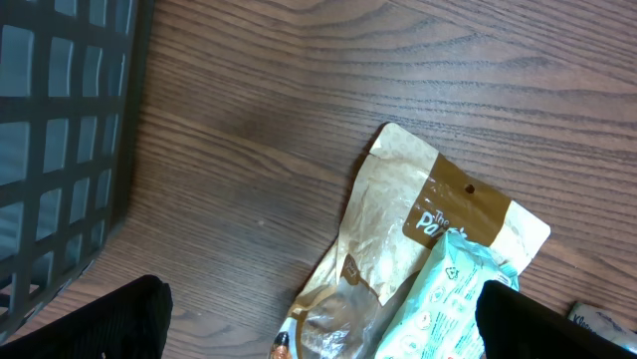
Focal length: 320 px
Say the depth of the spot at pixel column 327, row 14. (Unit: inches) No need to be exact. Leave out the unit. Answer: 9
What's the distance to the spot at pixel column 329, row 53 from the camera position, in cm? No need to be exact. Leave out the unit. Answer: 23
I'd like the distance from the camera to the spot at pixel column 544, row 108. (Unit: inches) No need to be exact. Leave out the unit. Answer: 9
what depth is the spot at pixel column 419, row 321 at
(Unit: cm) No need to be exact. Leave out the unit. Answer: 21
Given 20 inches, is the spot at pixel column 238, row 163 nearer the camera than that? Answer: Yes
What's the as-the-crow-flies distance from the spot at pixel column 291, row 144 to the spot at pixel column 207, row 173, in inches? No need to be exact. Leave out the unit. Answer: 3
